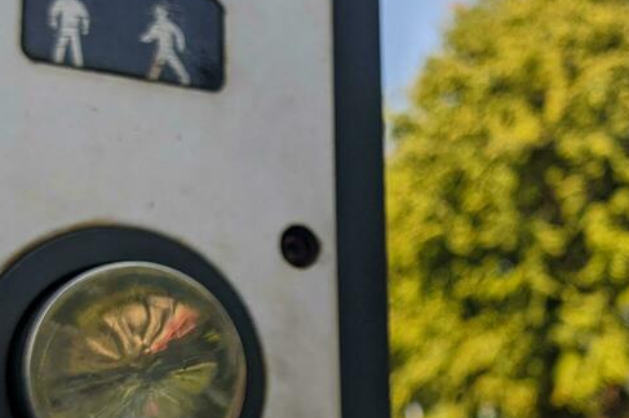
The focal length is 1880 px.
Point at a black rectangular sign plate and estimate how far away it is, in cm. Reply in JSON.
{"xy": [120, 27], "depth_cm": 47.9}
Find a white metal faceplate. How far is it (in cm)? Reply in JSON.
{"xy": [74, 179], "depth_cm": 46.1}
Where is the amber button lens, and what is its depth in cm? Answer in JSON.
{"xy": [133, 373], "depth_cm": 44.3}
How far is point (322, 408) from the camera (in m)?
0.489
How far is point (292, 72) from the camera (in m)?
0.506
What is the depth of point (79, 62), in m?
0.470
